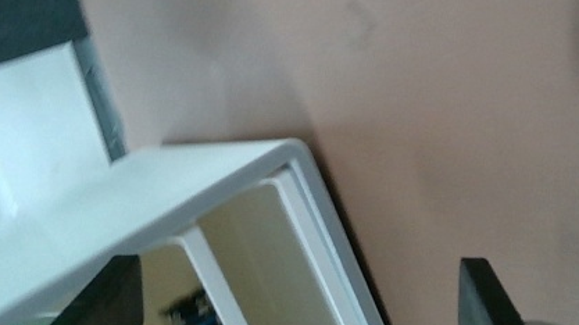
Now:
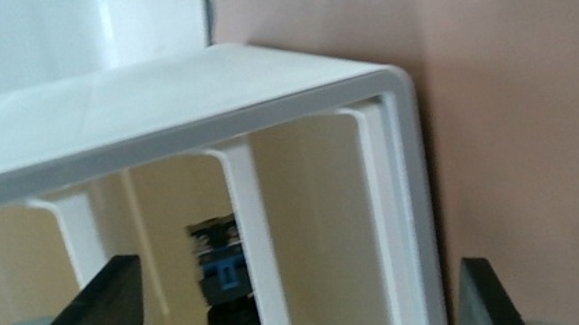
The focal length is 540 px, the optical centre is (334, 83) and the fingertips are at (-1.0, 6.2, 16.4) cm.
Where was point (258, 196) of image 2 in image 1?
[216, 264]
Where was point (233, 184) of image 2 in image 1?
[194, 260]
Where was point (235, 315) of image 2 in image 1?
out of view
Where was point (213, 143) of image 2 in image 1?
[172, 232]
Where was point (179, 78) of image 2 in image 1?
[116, 189]
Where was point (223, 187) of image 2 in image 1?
[186, 267]
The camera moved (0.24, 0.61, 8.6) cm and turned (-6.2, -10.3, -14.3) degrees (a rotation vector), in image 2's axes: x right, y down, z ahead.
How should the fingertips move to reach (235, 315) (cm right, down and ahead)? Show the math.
In image 1: out of view, so can't triangulate
Depth by eye ≈ 28.2 cm
Right of the camera = (x - centre x) · depth / focal length = (235 - 334) · 28.2 / 540 = -5.2 cm
Down from the camera = (y - centre y) · depth / focal length = (315 - 83) · 28.2 / 540 = 12.1 cm
Offset = (right, down, depth) - fingertips = (-5.2, 12.1, 28.2) - (-1.0, 6.2, 16.4) = (-4.2, 5.9, 11.8) cm
Between the fingers? no
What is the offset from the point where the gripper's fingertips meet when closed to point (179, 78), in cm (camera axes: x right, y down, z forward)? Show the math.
In image 1: (116, 189)
Lens distortion: small
With the camera's turn undone = (116, 189) rotated by (6.2, 10.3, 14.3) degrees = (212, 84)
Parallax in x = 212 - 179 = 33 px
Pixels from centre = 212 - 334 = -122 px
Depth = (focal length · move right - pixels from centre · move ahead) / parallax = (540 · 0.24 - (-122) · 8.6) / 33 = (129.6 - (-1049.2)) / 33 = 1178.8 / 33 = 35.7 cm
Right of the camera = (x - centre x) · depth / focal length = (179 - 334) · 35.7 / 540 = -10.2 cm
Down from the camera = (y - centre y) · depth / focal length = (78 - 83) · 35.7 / 540 = -0.3 cm
Offset = (right, down, depth) - fingertips = (-10.2, -0.3, 35.7) - (-1.0, 6.2, 16.4) = (-9.2, -6.5, 19.3) cm
Between the fingers? no
